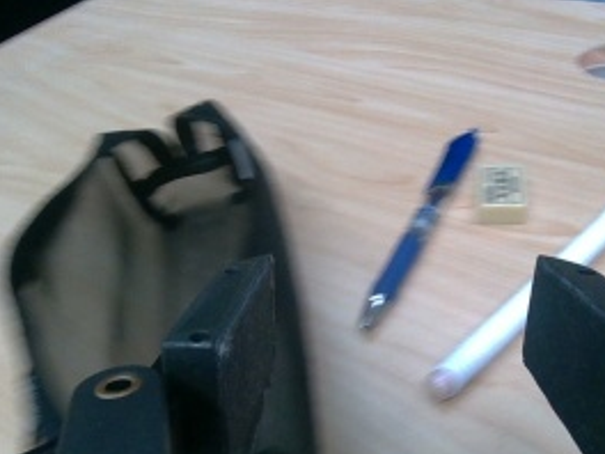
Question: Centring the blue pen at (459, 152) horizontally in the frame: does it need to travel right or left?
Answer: left

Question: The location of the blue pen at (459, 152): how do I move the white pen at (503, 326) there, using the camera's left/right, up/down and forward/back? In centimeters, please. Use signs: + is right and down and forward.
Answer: [-0.1, -8.9, 7.7]

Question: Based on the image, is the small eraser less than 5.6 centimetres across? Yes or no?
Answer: yes

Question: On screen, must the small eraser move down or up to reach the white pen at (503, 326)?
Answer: down

